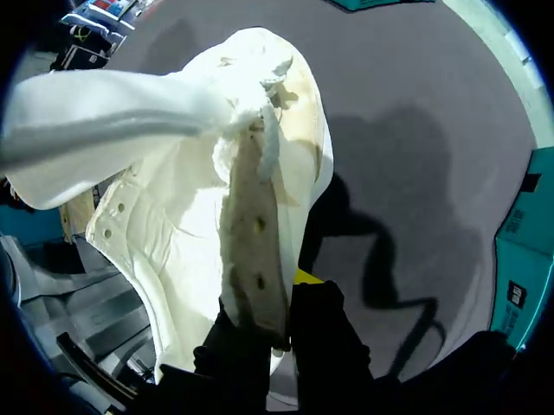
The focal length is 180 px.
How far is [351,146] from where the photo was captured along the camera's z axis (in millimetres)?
169

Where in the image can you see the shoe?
(174, 225)

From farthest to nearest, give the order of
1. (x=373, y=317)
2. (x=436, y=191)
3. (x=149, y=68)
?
(x=149, y=68)
(x=373, y=317)
(x=436, y=191)

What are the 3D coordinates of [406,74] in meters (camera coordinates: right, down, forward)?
(0.151, -0.149, 0.143)

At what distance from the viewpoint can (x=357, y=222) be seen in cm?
17.3

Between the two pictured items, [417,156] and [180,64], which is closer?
[417,156]

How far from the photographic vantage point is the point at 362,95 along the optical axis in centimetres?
16.1

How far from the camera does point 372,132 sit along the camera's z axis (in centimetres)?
16.3

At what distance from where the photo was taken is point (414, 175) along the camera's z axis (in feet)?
0.508

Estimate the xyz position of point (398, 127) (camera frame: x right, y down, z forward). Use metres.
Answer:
(0.124, -0.075, 0.155)

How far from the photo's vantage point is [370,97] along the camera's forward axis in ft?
0.522

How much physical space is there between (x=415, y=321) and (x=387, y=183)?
200 millimetres

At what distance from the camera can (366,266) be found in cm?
17.3

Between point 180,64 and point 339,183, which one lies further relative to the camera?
point 180,64

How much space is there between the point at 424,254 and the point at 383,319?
0.098 m

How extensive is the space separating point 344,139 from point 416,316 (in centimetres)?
25.0

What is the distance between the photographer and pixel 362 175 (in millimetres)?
169

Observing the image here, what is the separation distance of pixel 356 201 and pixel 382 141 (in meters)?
0.069
